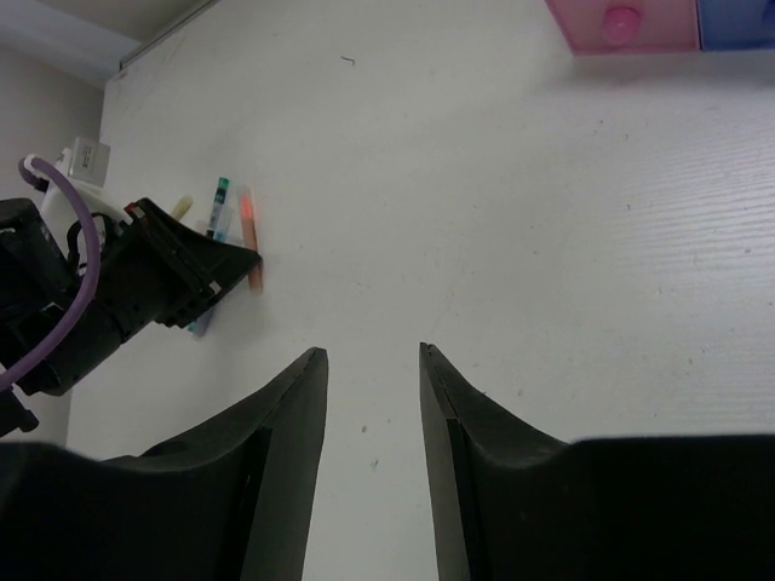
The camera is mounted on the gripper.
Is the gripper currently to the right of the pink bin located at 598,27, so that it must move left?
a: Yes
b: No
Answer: b
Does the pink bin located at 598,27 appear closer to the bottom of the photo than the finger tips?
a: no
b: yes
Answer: a
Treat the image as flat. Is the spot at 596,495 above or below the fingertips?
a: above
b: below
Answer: b
